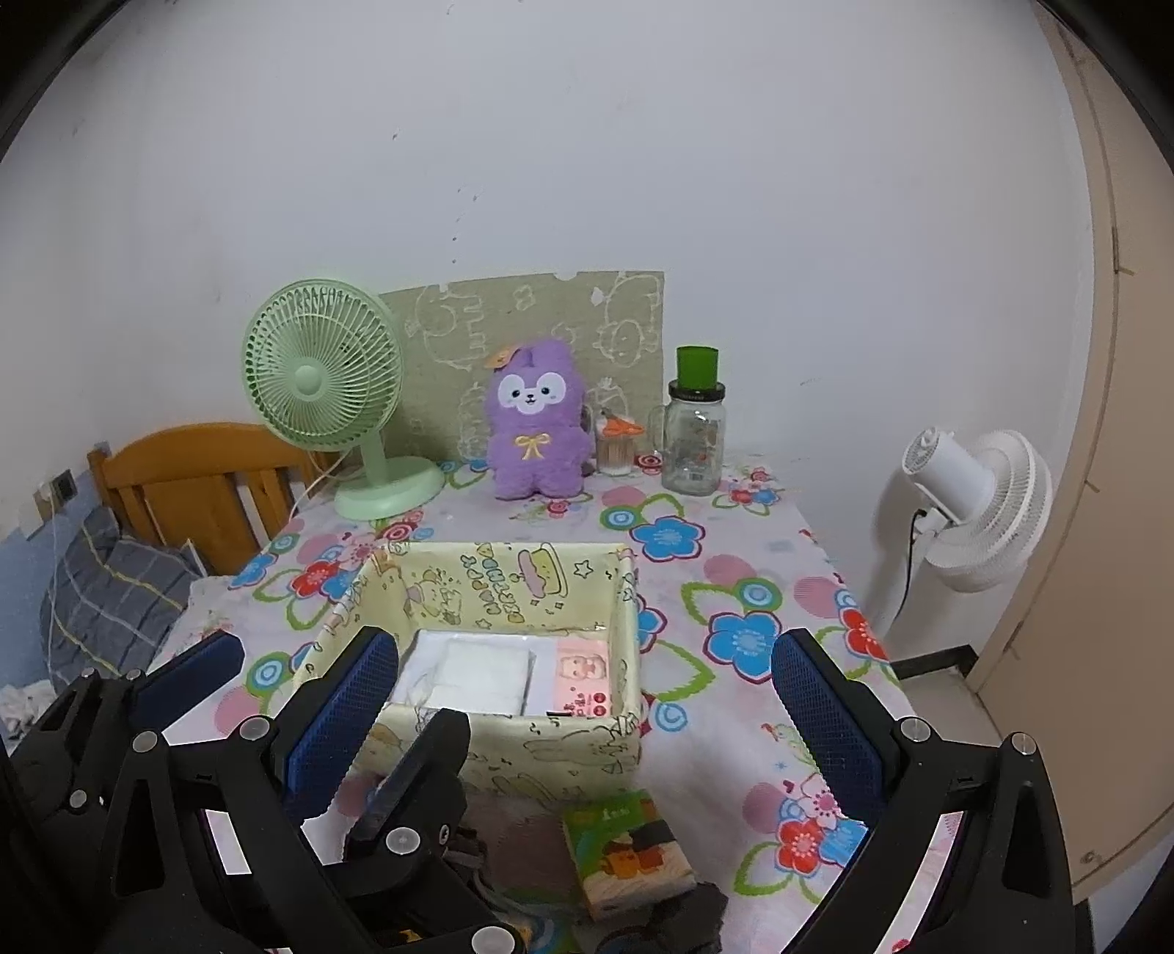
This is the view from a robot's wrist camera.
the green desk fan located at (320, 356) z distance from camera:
416 mm.
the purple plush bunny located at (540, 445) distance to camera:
564 mm.
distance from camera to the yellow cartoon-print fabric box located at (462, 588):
337 mm.
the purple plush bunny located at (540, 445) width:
122 mm.
